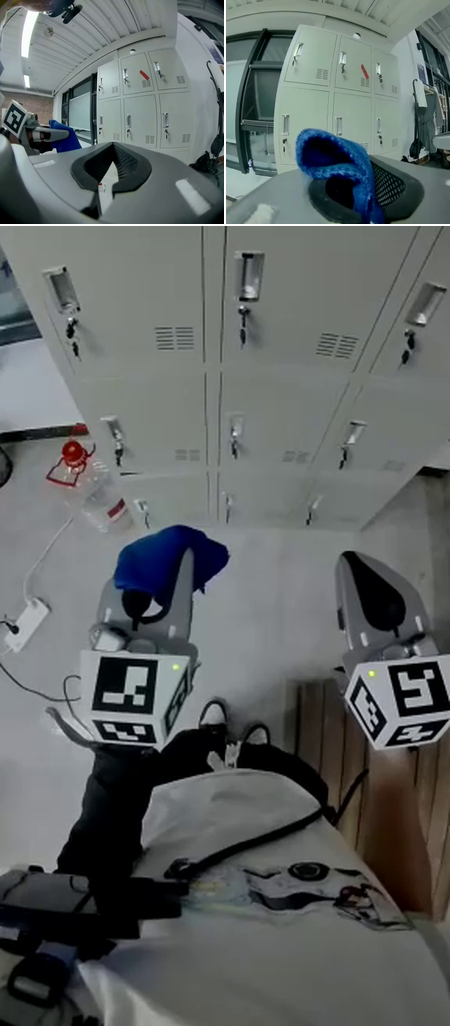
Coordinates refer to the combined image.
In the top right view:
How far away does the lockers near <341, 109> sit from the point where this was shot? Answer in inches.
21.5
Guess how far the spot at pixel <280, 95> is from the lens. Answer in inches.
18.6
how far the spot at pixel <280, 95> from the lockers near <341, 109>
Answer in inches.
13.6
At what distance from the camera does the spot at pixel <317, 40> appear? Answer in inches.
20.9
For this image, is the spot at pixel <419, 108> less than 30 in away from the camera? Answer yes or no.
no
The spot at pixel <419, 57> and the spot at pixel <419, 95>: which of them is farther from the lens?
spot at pixel <419, 57>
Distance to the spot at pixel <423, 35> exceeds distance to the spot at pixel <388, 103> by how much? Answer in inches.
63.9
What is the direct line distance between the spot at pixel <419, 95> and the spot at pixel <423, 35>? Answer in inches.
171.2
